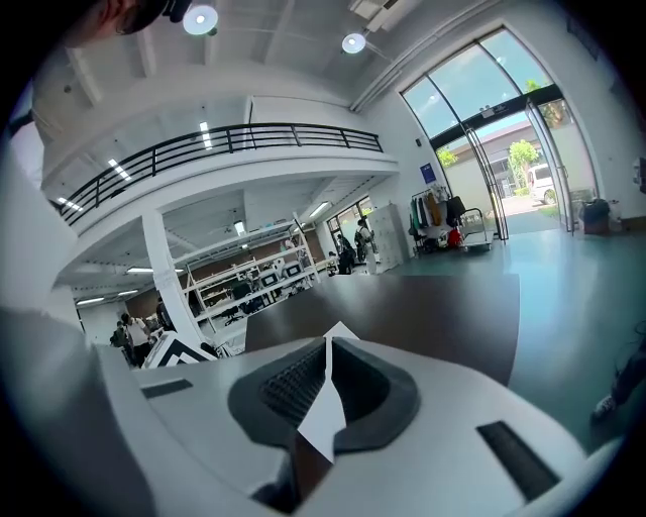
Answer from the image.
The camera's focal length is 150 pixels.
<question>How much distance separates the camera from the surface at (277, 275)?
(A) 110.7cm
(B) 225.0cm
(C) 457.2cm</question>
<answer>B</answer>
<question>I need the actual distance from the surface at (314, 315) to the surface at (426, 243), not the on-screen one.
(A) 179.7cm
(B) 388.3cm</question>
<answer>B</answer>
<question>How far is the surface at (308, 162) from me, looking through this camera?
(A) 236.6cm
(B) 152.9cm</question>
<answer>A</answer>
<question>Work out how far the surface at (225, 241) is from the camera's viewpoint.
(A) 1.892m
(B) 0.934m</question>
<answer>A</answer>
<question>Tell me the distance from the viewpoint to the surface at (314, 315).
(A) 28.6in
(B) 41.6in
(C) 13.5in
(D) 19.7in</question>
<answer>A</answer>
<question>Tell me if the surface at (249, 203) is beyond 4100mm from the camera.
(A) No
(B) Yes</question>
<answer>A</answer>
